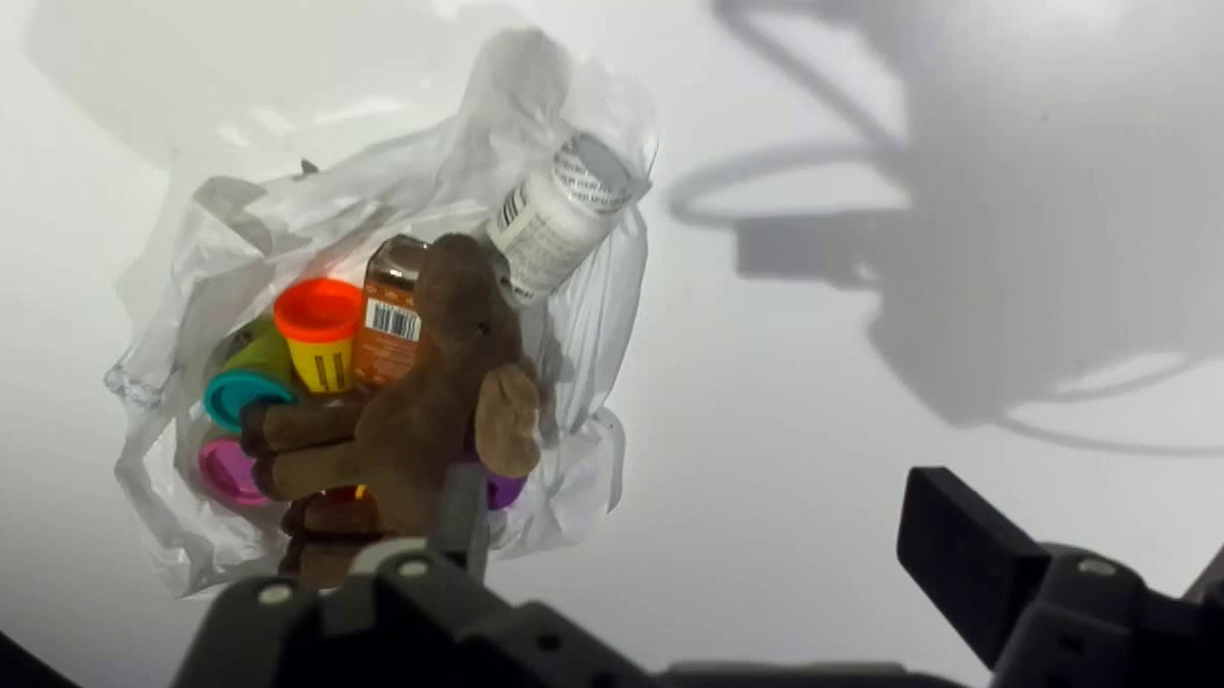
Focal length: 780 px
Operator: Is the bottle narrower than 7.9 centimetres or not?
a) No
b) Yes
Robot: b
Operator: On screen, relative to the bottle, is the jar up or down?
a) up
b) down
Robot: b
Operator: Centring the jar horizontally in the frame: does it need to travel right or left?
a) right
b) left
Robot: a
